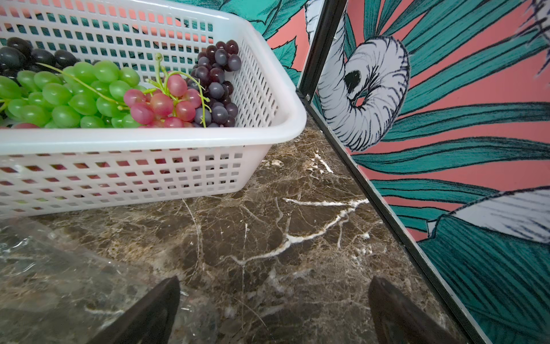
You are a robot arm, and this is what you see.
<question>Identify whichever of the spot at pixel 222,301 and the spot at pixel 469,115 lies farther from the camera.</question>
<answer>Looks like the spot at pixel 469,115.</answer>
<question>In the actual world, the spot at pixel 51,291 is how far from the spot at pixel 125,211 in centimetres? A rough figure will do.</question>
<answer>I get 7 cm.</answer>
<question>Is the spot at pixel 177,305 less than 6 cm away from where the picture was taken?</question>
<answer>No.</answer>
